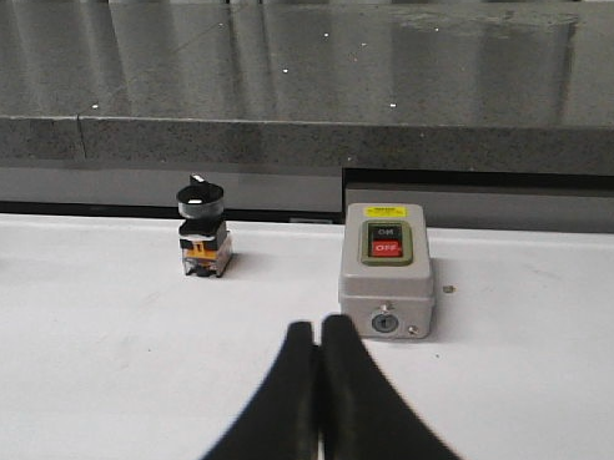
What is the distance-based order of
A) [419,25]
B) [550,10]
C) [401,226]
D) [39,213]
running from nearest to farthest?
1. [401,226]
2. [39,213]
3. [419,25]
4. [550,10]

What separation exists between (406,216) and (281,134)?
128 mm

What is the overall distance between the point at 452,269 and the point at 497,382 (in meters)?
0.12

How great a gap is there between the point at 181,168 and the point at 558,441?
1.158 ft

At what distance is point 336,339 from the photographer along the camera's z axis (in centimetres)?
10.2

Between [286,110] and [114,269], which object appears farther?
[286,110]

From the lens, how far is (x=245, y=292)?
1.485 feet

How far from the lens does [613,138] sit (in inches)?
18.11

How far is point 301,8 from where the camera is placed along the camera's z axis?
100.4 cm

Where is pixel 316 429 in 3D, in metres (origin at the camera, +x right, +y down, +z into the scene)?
(0.001, 0.026, 0.081)

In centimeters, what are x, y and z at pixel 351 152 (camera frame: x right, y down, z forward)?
(3.6, -6.3, 49.5)

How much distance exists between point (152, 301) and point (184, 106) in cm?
18.2

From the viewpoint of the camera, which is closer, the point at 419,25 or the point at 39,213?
the point at 39,213

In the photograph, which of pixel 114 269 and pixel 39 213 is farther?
pixel 39 213

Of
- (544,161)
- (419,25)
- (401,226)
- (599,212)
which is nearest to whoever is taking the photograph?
(401,226)

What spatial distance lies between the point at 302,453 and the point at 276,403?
0.039ft

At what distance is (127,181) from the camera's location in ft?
1.80

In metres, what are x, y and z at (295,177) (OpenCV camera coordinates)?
(-0.010, -0.046, 0.531)

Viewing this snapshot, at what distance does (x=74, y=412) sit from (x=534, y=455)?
24.9 centimetres

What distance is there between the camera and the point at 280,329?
0.41m

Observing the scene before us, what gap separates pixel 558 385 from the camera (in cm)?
36.1

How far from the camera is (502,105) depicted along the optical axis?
0.52 meters

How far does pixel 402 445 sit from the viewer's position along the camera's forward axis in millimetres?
73
